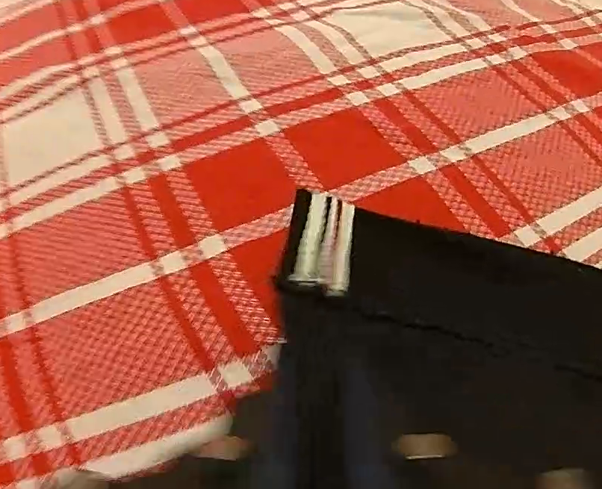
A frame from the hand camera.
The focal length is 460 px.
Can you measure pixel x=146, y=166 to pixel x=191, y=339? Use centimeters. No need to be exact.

About 7 cm.

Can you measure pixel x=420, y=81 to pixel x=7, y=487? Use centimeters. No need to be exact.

About 21 cm.

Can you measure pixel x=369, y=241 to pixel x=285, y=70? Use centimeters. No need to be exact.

About 9 cm.

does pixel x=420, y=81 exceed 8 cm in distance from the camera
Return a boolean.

true

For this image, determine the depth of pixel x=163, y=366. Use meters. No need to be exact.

Estimated at 0.12 m.

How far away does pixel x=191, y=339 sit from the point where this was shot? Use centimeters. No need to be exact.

Estimated at 13 cm.

